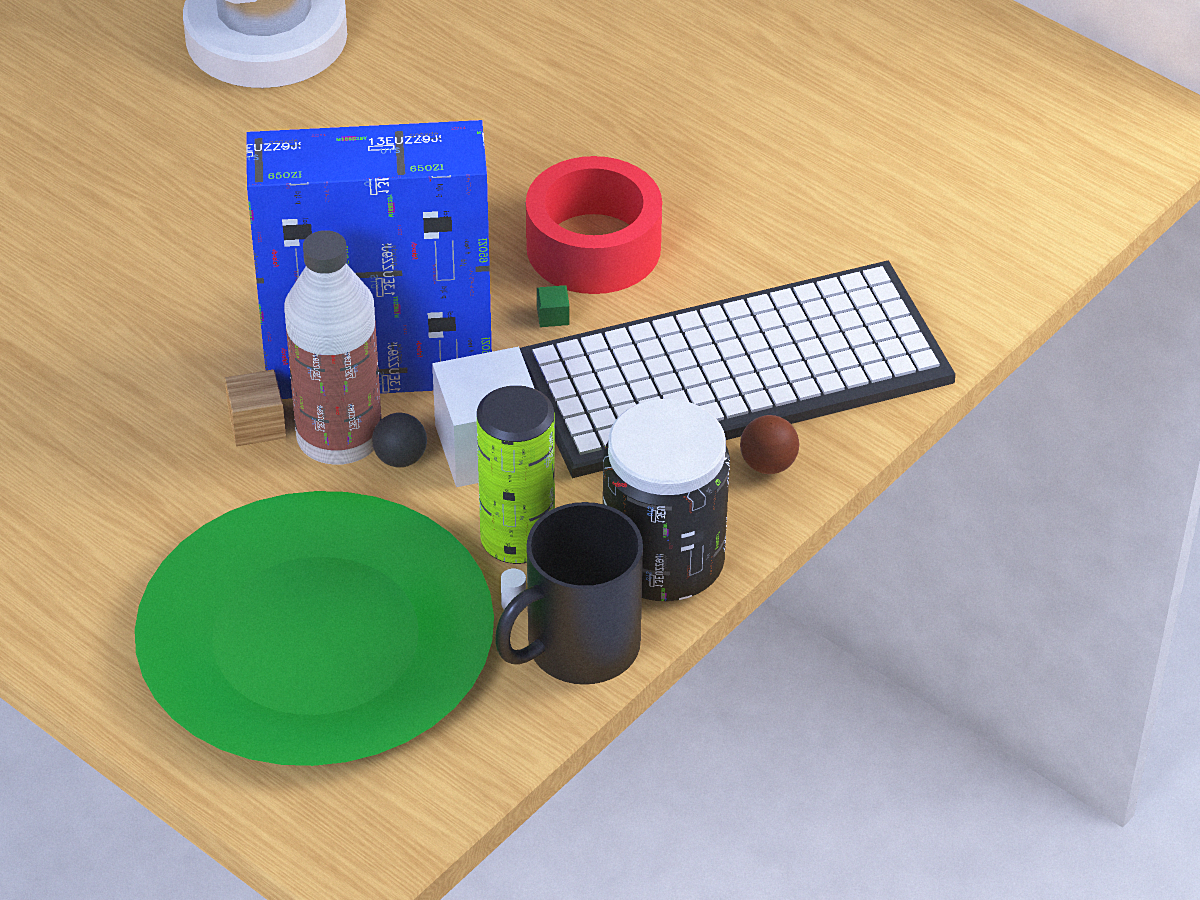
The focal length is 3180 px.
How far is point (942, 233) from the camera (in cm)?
248.4
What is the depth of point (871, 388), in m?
2.348
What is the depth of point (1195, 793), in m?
3.289
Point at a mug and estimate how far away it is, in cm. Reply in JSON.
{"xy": [579, 615], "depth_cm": 211.9}
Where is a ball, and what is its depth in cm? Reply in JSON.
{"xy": [769, 444], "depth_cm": 227.7}
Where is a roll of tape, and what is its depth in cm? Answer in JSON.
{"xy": [593, 253], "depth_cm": 240.4}
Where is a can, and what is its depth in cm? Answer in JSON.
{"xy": [514, 468], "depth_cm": 216.9}
